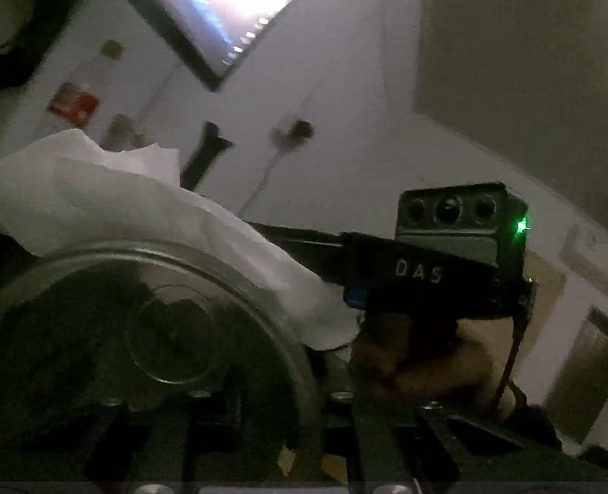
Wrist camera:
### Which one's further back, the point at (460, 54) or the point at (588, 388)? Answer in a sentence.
That's the point at (588, 388).

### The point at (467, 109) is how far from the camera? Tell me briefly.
2.32 m from the camera.

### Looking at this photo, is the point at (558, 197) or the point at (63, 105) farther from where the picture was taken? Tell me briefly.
The point at (558, 197).

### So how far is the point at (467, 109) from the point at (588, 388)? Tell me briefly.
About 2.16 m, straight-line.

